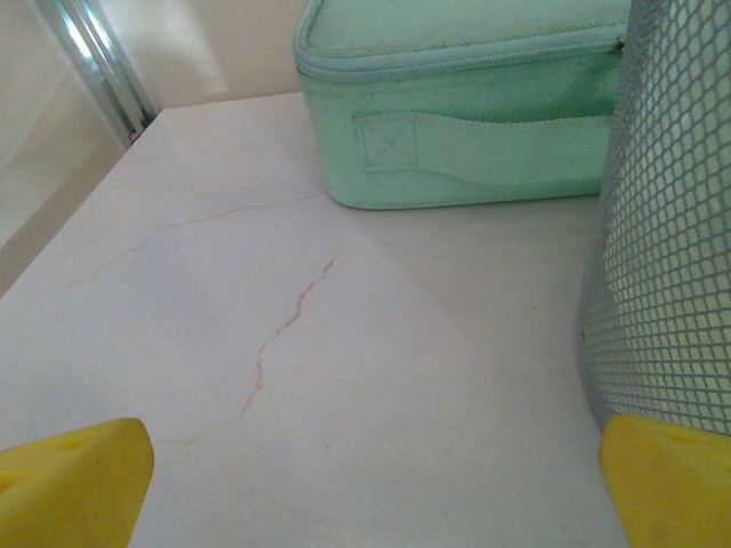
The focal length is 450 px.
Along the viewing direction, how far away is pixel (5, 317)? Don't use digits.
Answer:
Twenty-six centimetres
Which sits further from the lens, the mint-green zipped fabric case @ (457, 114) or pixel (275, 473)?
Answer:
The mint-green zipped fabric case @ (457, 114)
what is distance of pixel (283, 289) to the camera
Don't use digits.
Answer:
Twenty-three centimetres
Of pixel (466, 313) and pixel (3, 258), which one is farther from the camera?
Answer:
Pixel (3, 258)
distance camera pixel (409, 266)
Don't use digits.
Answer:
Twenty-three centimetres
